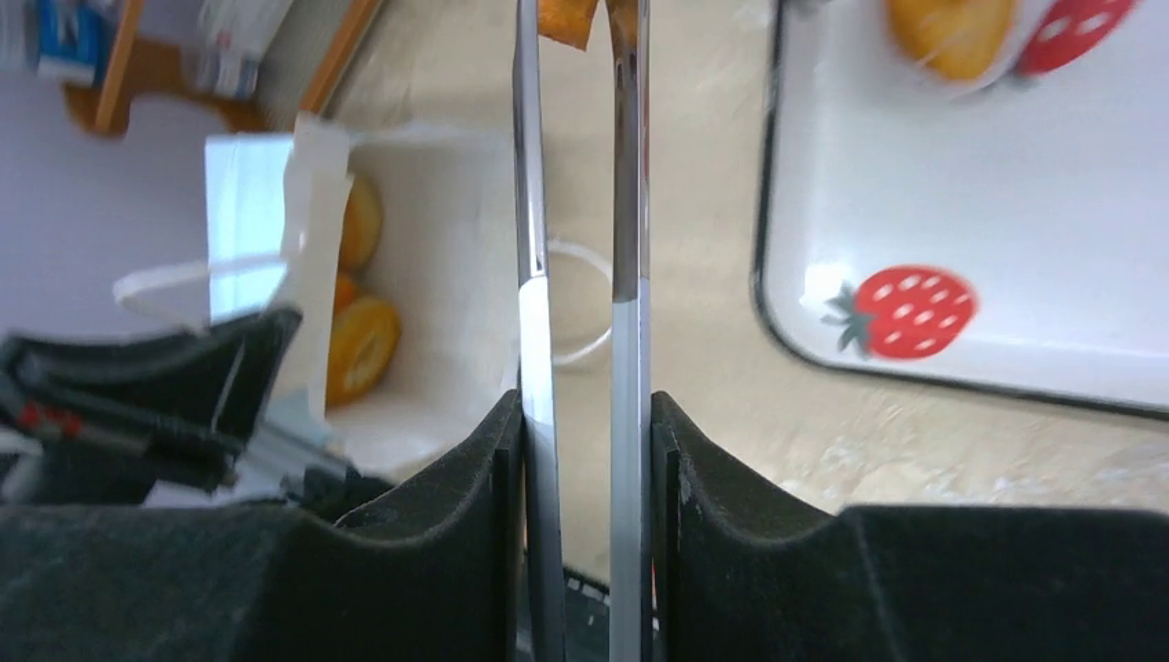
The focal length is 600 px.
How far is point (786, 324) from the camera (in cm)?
30.4
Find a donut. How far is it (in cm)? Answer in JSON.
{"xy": [367, 327], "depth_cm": 48.6}
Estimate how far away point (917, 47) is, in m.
0.24
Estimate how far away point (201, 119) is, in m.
0.66
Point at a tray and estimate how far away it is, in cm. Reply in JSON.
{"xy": [964, 265], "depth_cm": 26.3}
